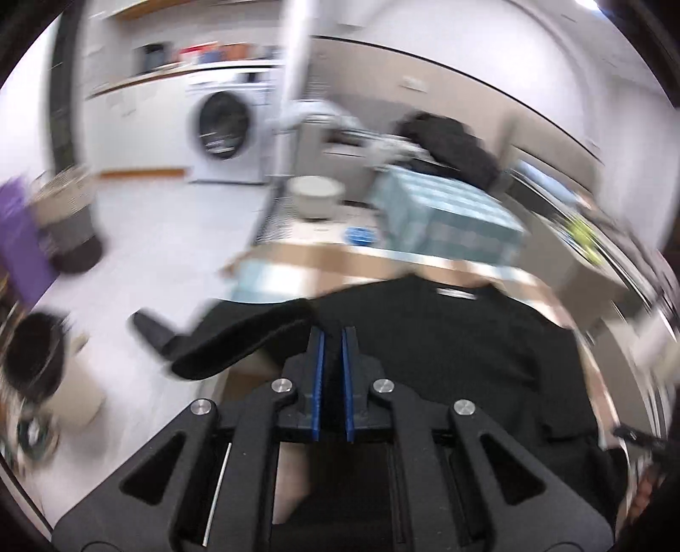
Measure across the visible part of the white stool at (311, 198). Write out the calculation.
Real span ~ 30.9 cm
Endpoints: (291, 198), (343, 198)
Apparent span = 343 - 291 = 52 px
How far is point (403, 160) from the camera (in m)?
1.523
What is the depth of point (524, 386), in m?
0.279
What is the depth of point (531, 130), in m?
2.134
